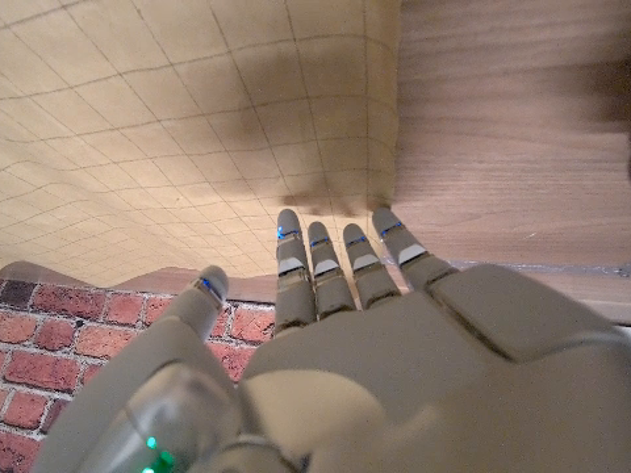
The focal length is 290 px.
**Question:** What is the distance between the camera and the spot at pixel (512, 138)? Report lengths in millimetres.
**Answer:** 143 millimetres

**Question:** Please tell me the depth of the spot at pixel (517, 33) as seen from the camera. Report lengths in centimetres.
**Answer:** 10.3 centimetres

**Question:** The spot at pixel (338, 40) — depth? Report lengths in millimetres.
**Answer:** 92 millimetres

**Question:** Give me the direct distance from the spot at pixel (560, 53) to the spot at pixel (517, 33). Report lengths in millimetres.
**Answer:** 18 millimetres

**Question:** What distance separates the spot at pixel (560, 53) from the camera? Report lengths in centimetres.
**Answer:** 10.8 centimetres

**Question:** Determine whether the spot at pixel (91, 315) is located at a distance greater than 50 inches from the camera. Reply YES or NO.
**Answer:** NO

